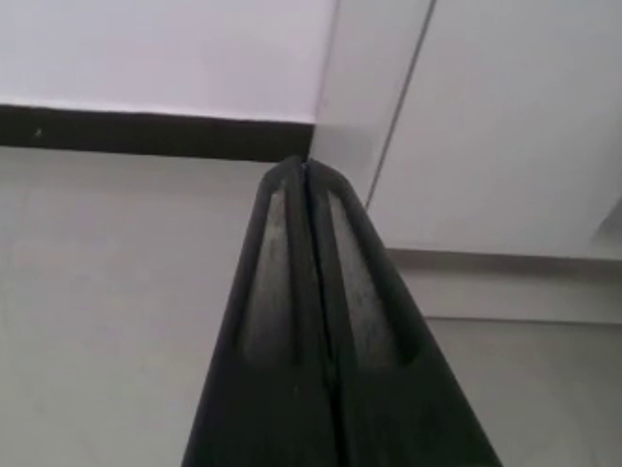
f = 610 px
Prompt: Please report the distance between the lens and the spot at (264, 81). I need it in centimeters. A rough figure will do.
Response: About 69 cm from the camera.

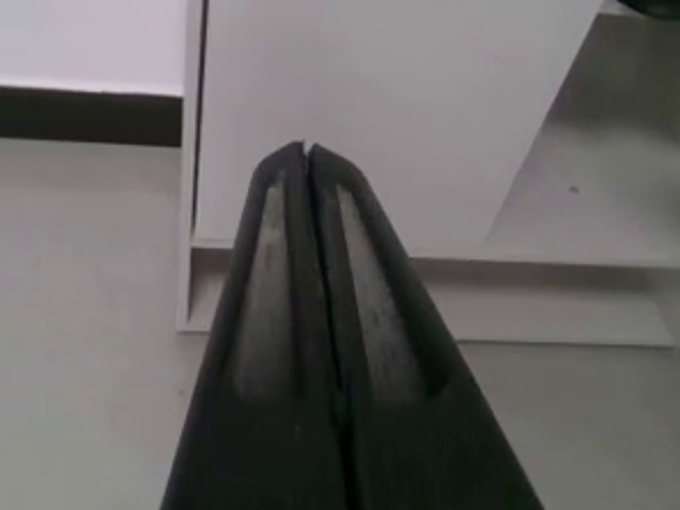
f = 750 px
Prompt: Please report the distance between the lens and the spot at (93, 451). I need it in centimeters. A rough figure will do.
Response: About 55 cm from the camera.

